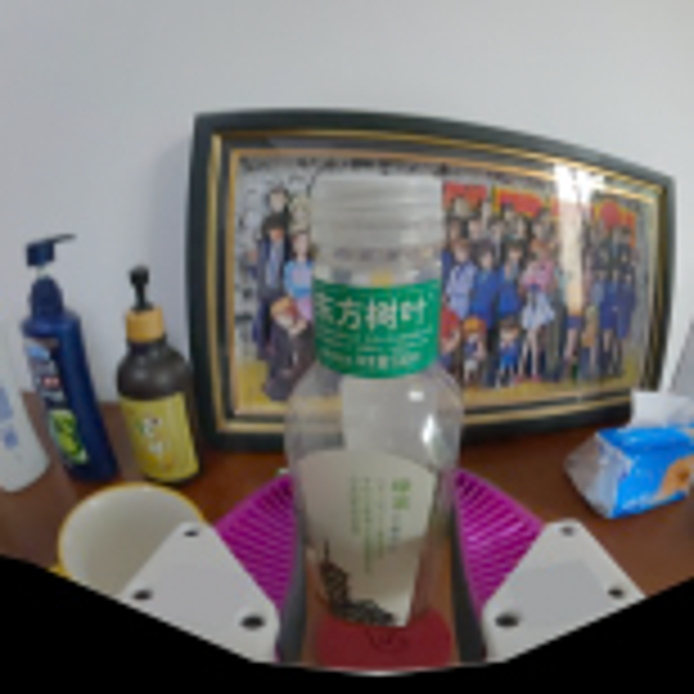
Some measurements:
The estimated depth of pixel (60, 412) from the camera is 0.28 meters.
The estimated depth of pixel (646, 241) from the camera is 0.39 meters.
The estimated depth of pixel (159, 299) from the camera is 0.43 meters.
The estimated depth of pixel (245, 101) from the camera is 0.36 meters.
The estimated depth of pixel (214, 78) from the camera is 0.35 meters.
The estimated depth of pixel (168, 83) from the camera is 0.34 meters.
